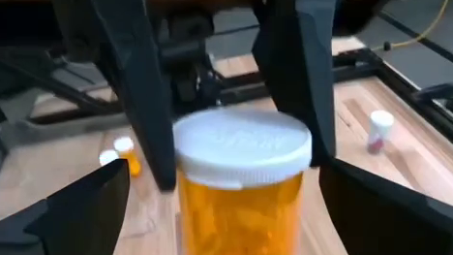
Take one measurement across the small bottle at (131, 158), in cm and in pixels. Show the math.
Physical size ≈ 6.4 cm
Edges: (119, 138), (140, 172)
Apparent size = √((140 − 119)² + (172 − 138)²) = 40 px
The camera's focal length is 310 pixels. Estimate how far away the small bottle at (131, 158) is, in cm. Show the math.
Distance from the camera = focal length × physical size ÷ apparent size = 310 × 6.4 ÷ 40 = 49.6 cm
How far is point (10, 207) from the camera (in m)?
0.490
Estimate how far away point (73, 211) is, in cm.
6.8
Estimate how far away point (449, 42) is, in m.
2.251
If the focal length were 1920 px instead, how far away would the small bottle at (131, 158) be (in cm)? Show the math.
Distance from the camera = focal length × physical size ÷ apparent size = 1920 × 6.4 ÷ 40 = 307.2 cm
